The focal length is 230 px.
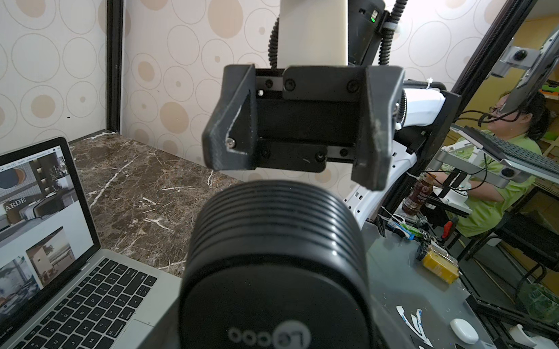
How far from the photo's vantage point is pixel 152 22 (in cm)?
66.5

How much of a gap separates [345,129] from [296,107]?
36 mm

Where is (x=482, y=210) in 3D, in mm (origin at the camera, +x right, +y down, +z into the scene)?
(1133, 184, 1299)

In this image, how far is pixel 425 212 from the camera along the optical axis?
1.234 meters

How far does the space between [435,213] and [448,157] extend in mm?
687

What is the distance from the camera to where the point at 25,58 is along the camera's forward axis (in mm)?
493

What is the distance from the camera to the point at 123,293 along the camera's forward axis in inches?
14.62

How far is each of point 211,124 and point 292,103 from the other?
0.073m

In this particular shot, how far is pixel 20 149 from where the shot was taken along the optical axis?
0.274m

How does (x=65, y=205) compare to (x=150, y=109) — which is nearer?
(x=65, y=205)

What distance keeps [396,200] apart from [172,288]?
2.350 ft

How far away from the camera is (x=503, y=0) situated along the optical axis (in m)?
0.565

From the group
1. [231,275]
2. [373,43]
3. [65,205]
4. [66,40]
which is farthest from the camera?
[66,40]

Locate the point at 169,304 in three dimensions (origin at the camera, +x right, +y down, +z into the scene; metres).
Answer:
(-0.039, 0.042, 0.080)

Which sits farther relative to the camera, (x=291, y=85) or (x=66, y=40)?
(x=66, y=40)

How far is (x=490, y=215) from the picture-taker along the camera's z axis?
1.313 m

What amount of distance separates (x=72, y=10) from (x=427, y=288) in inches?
46.05

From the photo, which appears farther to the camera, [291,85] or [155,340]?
[291,85]

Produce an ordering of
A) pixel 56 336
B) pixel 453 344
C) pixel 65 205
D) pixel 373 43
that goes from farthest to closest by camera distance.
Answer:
pixel 453 344 > pixel 65 205 > pixel 56 336 > pixel 373 43

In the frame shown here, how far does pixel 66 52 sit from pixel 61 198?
0.476 m

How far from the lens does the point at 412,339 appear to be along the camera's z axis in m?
0.067

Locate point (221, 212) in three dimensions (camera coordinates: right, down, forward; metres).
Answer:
(-0.017, 0.010, 0.066)

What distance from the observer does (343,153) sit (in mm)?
156
